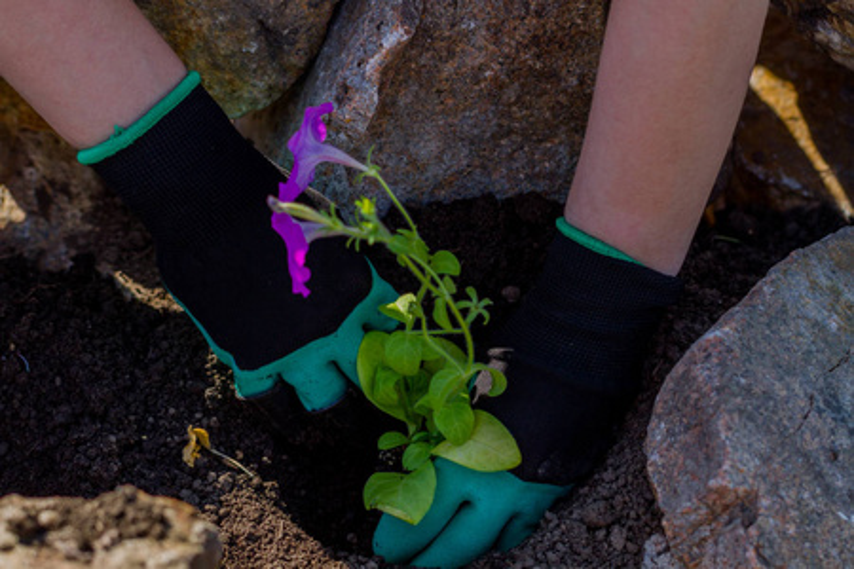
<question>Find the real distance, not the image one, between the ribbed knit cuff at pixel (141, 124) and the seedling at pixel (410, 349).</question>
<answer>Around 196 mm</answer>
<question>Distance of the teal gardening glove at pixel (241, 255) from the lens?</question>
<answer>Around 739 mm</answer>
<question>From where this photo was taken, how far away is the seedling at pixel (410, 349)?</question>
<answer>Around 663 mm</answer>
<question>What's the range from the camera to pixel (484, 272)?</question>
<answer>Around 791 mm</answer>
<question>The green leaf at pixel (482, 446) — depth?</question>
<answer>Around 675 mm</answer>
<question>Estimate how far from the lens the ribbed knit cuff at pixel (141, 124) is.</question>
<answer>Around 705 mm</answer>
